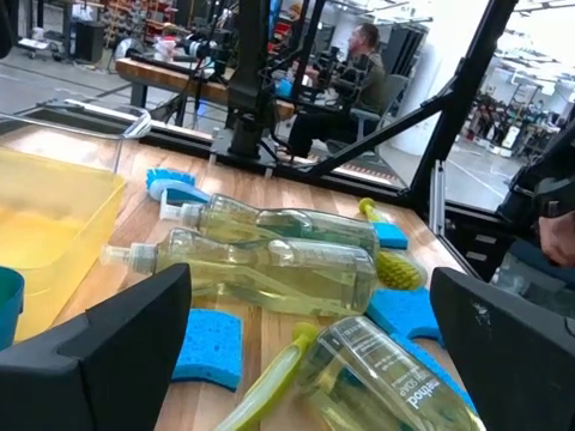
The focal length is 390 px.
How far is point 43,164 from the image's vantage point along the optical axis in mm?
408

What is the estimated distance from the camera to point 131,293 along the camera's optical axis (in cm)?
8.3

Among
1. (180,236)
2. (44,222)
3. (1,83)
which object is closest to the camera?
(180,236)

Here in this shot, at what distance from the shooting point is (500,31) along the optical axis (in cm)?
71.6

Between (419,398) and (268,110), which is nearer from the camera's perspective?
(419,398)

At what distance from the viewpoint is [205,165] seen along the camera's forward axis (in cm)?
75.4

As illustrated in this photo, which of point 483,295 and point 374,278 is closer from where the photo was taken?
point 483,295

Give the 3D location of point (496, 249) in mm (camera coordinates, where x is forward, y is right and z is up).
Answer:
(889, 479, -78)

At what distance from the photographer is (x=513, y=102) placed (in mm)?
4136

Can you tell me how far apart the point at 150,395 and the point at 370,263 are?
13.33 inches

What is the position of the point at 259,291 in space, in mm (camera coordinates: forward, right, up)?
(383, -28, -75)

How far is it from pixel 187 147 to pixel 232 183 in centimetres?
15.1

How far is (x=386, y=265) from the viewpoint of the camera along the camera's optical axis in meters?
0.509

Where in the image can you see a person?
(359, 78)

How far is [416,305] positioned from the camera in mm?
442

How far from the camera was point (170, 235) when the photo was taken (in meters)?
0.365

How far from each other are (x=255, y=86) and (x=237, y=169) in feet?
0.581

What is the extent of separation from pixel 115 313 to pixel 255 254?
1.012 ft
